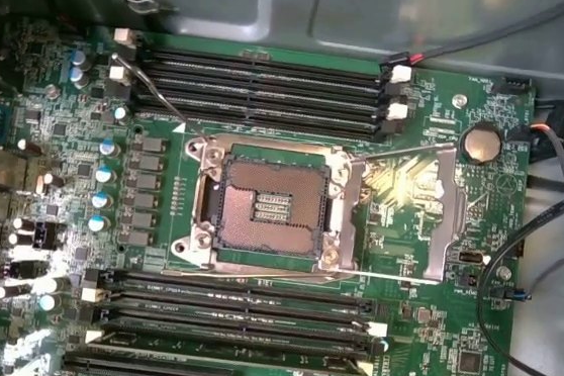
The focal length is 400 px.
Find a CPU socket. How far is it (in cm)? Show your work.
Pixel: (257, 204)
Edge pixels: (194, 199), (350, 219)
Apparent span = √((350 − 194)² + (219 − 199)²) = 157 px
True span ≈ 8.5 cm
Depth = focal length × true span ÷ apparent span = 400 × 8.5 ÷ 157 = 21.7 cm
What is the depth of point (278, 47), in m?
0.225
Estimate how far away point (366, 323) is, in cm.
20.8
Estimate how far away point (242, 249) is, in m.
0.219
